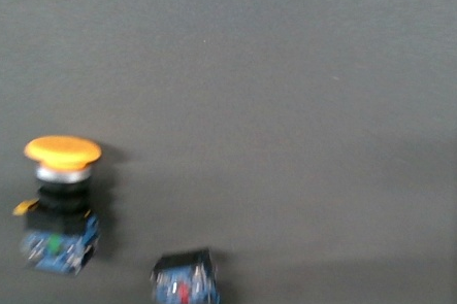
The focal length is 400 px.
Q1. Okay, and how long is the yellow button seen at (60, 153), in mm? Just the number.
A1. 40

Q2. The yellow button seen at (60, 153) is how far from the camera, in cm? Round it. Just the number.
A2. 22

